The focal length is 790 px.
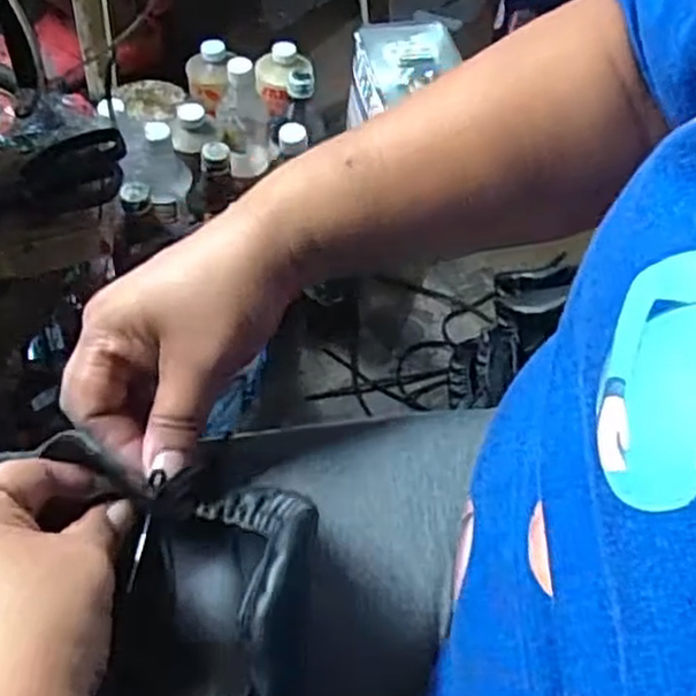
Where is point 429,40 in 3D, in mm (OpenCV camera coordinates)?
(94, -354, 884)

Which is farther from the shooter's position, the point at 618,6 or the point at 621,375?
the point at 618,6

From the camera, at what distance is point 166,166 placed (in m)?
0.83

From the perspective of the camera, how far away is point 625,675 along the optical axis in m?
0.17

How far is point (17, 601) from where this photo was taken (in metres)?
0.23

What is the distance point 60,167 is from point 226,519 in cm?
35.0

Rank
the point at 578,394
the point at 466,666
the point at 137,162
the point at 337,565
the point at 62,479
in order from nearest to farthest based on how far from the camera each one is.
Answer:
the point at 578,394, the point at 466,666, the point at 62,479, the point at 337,565, the point at 137,162

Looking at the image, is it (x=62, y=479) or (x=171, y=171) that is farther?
(x=171, y=171)

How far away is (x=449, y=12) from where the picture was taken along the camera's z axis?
4.393ft

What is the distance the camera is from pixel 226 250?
0.32 m

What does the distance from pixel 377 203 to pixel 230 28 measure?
1.02 metres

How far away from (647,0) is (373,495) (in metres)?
0.23

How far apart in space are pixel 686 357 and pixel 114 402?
0.22 m

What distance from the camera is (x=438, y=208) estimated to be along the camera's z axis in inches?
13.06

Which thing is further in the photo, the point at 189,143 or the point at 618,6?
the point at 189,143

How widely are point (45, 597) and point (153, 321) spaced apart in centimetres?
11.2

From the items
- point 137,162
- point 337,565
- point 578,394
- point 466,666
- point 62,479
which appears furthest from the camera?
point 137,162

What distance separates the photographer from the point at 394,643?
31.9 cm

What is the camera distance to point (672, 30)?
0.28 meters

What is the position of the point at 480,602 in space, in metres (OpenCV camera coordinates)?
(0.037, 0.071, 0.240)

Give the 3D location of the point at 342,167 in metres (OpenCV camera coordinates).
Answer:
(-0.003, -0.075, 0.324)

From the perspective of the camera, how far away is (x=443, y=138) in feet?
1.07

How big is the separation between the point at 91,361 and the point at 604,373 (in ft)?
0.67
